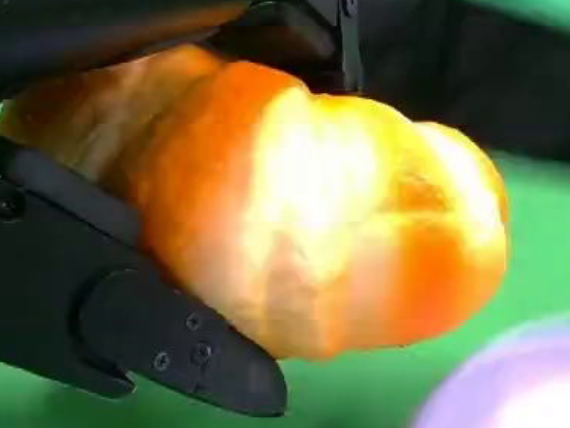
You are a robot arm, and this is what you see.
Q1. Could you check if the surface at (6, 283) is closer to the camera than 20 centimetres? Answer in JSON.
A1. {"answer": true}

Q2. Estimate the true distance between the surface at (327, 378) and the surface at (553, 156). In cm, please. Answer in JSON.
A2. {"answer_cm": 67.0}

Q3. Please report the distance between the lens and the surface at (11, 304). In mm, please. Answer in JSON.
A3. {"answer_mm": 78}

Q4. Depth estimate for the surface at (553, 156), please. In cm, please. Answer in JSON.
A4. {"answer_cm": 76.7}

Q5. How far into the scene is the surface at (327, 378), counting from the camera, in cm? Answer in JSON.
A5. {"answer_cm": 19.6}

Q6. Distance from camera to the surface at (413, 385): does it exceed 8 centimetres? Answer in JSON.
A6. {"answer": true}

